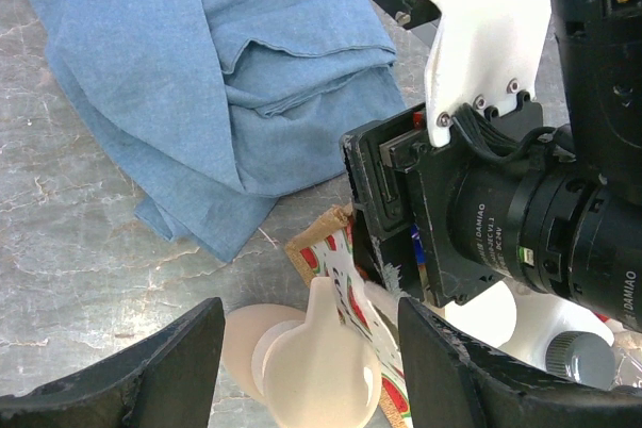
TCP approach offset of the grey cap @ (579, 358): 0.016 metres
the grey cap @ (579, 358) lateral displacement from the jaws: Right: 0.144 metres
